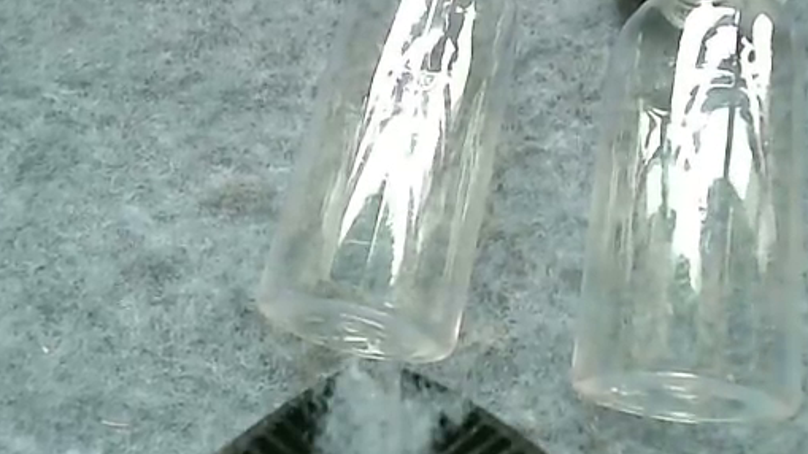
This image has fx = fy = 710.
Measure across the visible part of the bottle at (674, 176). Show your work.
Actual size ~ 5.3 cm
Endpoints: (596, 176), (801, 178)
Size in the image = sqrt((801 - 596)**2 + (178 - 176)**2) = 205 px
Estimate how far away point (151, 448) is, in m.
0.16
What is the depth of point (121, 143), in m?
0.19
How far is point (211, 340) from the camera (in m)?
0.17
